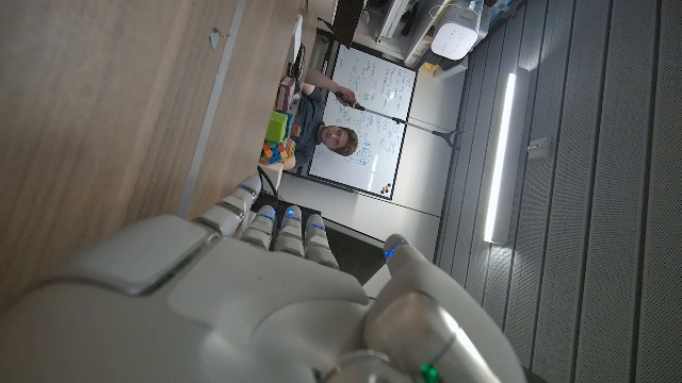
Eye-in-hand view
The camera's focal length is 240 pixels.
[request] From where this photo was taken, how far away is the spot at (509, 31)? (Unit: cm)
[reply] That's 204.7 cm.
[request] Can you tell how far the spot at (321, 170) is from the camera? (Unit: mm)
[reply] It's roughly 2011 mm from the lens.
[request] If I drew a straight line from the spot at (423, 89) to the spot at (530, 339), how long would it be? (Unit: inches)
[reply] ~81.6 in
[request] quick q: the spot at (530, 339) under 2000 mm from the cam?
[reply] yes
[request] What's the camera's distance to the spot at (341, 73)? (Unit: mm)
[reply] Close to 2141 mm.
